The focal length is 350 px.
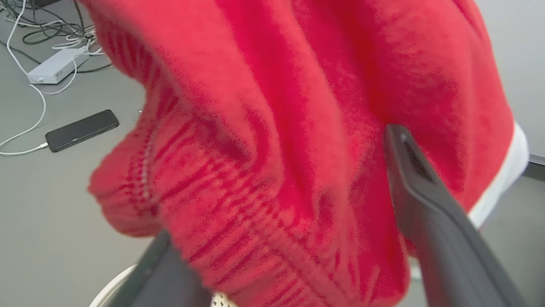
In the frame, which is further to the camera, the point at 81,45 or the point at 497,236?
the point at 81,45

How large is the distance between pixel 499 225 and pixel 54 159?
0.97 meters

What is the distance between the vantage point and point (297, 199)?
7.5 cm

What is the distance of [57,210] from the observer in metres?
0.77

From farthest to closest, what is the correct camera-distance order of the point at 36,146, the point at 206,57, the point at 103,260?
1. the point at 36,146
2. the point at 103,260
3. the point at 206,57

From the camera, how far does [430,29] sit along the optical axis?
7.9 centimetres

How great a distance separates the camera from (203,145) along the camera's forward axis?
0.232 ft

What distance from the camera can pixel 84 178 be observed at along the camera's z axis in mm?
830

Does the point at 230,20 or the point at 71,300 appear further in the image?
the point at 71,300

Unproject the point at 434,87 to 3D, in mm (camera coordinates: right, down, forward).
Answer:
(41, -17, 83)

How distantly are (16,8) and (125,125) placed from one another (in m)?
1.15

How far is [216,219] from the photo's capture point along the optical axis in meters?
0.07

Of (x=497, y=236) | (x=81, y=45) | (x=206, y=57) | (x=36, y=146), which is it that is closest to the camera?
(x=206, y=57)

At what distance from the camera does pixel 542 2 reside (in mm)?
461

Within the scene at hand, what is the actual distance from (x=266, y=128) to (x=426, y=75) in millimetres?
44

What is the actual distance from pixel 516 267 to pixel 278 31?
2.224 feet

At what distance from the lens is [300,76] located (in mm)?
77

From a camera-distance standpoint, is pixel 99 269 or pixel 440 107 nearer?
pixel 440 107

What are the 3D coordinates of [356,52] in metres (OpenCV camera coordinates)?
(0.022, -0.026, 0.087)

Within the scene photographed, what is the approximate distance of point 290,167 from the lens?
0.255ft

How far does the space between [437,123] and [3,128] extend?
1.17m

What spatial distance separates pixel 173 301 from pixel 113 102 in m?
1.08

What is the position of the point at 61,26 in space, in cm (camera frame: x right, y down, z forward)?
(-84.2, -51.1, 146.0)
